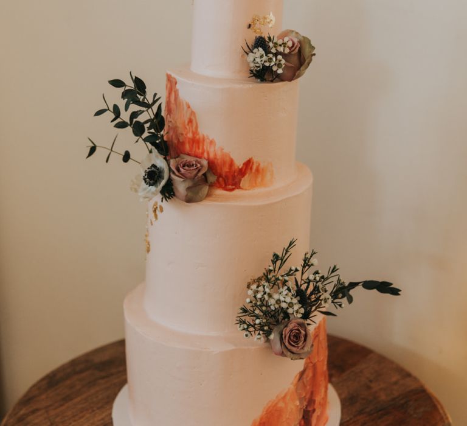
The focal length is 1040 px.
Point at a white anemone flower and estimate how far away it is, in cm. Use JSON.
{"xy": [151, 176], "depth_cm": 121.3}
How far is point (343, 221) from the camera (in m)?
1.63
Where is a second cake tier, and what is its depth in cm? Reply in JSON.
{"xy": [219, 251], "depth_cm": 124.0}
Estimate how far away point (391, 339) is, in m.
1.66
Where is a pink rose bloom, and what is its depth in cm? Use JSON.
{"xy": [296, 55], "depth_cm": 122.3}
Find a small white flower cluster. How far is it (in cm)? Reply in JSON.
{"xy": [275, 299], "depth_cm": 122.2}
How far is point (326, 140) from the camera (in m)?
1.59
